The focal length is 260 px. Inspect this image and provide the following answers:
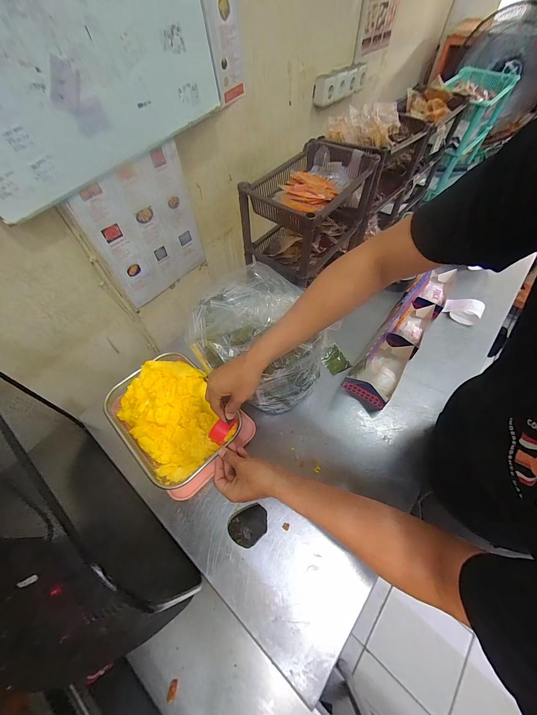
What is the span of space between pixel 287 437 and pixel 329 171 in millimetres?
652

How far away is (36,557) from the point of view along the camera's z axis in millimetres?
435

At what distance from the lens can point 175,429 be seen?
22.25 inches

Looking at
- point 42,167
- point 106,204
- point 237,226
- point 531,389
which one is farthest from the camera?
point 237,226

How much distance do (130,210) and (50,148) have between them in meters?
0.18

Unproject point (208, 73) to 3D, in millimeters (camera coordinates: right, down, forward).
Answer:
(-147, -701, 646)

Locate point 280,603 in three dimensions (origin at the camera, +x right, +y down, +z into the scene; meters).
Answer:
(0.021, 0.420, 0.448)

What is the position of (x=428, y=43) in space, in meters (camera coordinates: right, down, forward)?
(0.853, -1.680, 1.399)

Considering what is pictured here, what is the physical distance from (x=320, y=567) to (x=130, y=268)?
83.0 cm

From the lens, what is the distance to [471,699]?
971 mm

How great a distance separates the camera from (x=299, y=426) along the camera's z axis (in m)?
0.61

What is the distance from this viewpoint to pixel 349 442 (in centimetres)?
58.7

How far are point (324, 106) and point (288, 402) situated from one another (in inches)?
47.39

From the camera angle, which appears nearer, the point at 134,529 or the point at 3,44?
the point at 3,44

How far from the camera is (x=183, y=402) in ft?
1.93

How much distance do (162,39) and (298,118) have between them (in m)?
0.65

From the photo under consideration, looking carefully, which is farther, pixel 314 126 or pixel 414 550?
pixel 314 126

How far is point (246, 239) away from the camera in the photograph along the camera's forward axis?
63.1 cm

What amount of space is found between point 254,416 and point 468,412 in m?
0.48

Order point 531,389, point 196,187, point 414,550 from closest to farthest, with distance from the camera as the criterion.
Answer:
point 414,550, point 531,389, point 196,187

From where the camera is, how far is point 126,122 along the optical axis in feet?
1.82

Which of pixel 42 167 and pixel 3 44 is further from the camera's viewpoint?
pixel 42 167

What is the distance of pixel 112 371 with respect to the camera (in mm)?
929
